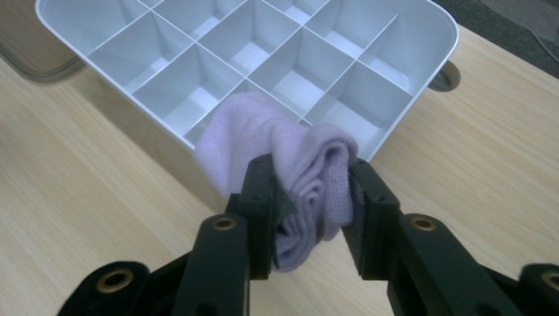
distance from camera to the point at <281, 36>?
Roughly 11.5in.
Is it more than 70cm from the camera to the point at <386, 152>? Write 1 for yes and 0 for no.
0
